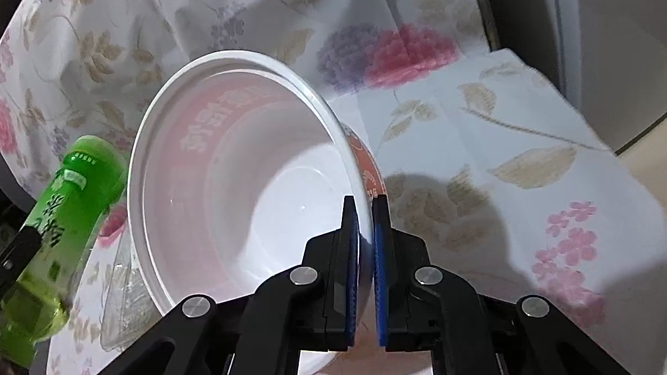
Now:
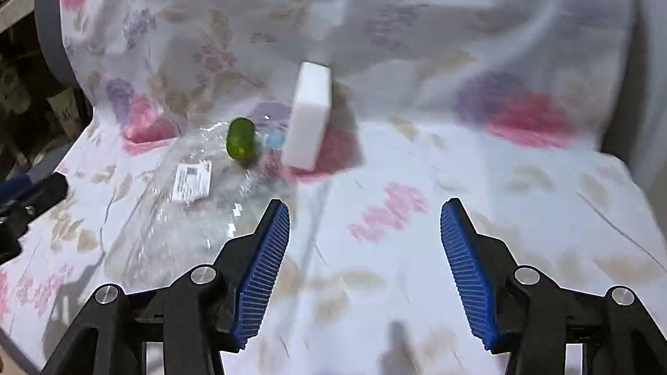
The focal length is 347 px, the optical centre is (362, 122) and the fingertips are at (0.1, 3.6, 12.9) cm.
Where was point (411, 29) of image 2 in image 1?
[245, 36]
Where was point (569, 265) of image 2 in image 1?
[463, 190]
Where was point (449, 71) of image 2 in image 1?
[300, 52]
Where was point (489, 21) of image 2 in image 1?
out of view
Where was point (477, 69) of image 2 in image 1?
[322, 37]
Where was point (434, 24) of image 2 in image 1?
[261, 21]
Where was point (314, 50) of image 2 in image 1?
[182, 93]
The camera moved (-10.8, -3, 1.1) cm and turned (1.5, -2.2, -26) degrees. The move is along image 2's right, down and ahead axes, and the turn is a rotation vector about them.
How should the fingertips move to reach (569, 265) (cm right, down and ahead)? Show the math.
Same point in image 1: (463, 190)
Lens distortion: too large to triangulate
Depth by eye ≈ 21.1 cm
Right of the camera ≈ 15.6 cm
Down from the camera ≈ 10.9 cm
Offset = (right, down, depth) − fingertips = (15.6, 10.9, 21.1) − (0.1, 3.6, 12.9) = (15.5, 7.3, 8.2) cm
If I closed now, would that point be between the fingertips? no
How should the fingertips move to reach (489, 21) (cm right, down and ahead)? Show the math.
Same point in image 1: out of view, so can't triangulate
Depth by eye ≈ 31.2 cm
Right of the camera ≈ 12.4 cm
Down from the camera ≈ -9.8 cm
Offset = (right, down, depth) − fingertips = (12.4, -9.8, 31.2) − (0.1, 3.6, 12.9) = (12.3, -13.4, 18.3) cm
If I closed now, would that point be between the fingertips? no
